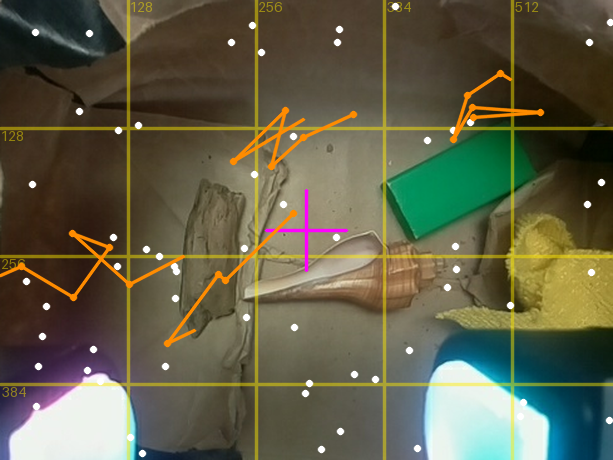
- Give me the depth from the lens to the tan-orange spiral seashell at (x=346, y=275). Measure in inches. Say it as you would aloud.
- seven inches
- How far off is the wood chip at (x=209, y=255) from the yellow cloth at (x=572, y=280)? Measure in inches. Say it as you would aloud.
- six inches
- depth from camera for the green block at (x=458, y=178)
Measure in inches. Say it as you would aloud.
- seven inches
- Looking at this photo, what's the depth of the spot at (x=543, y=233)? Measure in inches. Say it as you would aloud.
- seven inches
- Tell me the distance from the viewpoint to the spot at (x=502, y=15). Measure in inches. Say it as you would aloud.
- five inches
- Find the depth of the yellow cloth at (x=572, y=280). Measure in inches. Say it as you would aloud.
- six inches
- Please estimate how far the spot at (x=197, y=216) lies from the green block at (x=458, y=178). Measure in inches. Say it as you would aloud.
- five inches
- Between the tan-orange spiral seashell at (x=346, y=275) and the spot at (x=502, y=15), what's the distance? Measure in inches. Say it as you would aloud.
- four inches
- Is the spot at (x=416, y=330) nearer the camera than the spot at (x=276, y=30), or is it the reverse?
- the spot at (x=276, y=30)
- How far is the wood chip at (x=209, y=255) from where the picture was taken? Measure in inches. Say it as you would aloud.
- seven inches
